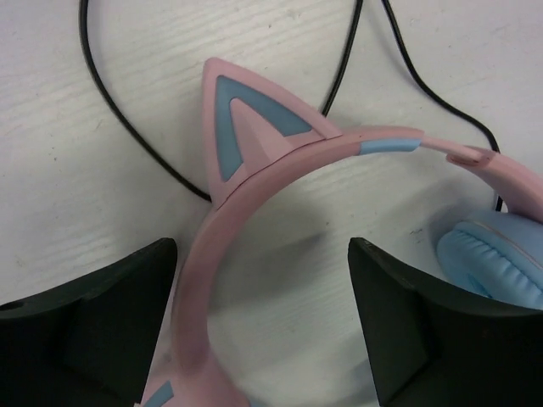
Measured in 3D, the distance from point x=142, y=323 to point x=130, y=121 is 8.2 cm.
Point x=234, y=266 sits 17.0 cm from the camera.
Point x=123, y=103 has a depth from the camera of 13.6 cm.
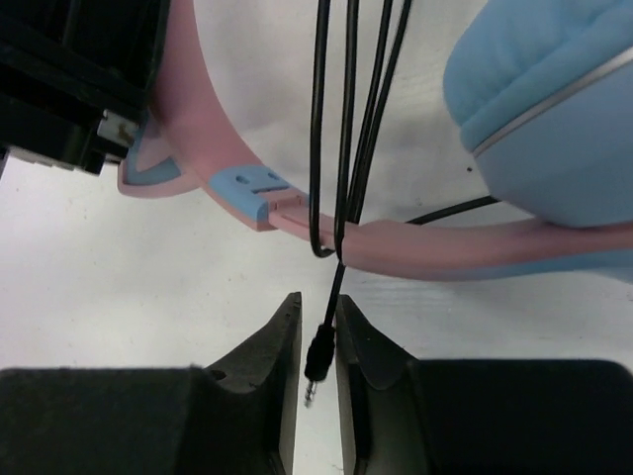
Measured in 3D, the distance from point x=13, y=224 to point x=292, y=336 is 38.6 cm.
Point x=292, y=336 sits 10.1 cm from the camera.
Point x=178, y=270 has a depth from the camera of 24.7 cm.
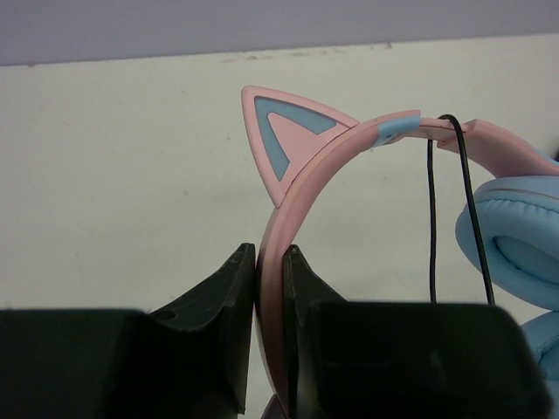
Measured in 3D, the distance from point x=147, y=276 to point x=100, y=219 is 9.5 cm.
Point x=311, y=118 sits 14.6 cm from the camera.
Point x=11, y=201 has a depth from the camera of 41.3 cm.
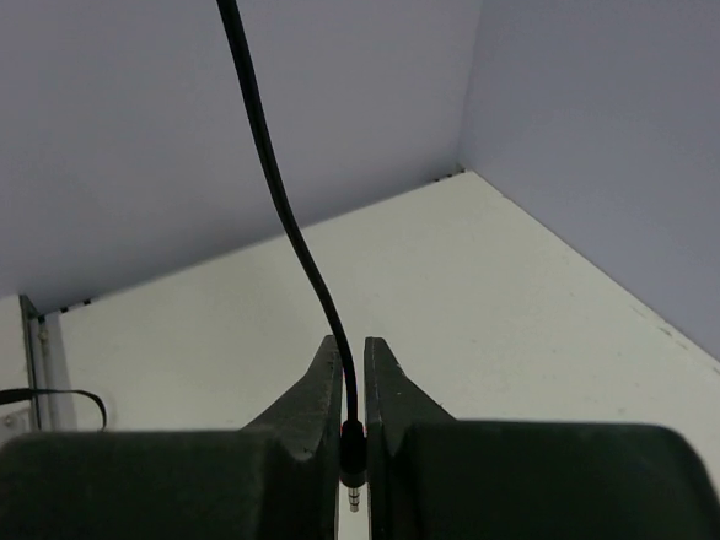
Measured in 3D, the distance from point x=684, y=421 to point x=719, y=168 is 27.8 cm.
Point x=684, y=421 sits 52.8 cm from the camera.
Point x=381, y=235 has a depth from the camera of 74.9 cm.
